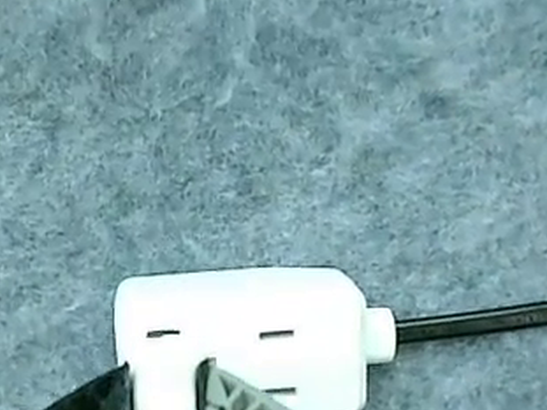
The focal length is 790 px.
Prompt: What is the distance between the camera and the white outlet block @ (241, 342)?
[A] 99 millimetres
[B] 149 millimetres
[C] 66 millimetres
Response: B

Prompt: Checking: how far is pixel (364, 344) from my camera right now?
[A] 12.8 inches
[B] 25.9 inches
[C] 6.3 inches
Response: C

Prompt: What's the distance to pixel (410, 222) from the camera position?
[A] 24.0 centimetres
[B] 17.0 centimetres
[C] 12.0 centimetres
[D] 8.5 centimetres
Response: B

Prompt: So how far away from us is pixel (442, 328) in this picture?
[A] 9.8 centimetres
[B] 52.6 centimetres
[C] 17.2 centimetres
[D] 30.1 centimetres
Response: C

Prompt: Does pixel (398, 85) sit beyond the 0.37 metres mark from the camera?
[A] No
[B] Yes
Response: A

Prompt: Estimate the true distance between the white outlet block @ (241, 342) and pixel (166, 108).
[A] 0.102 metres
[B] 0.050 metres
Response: B

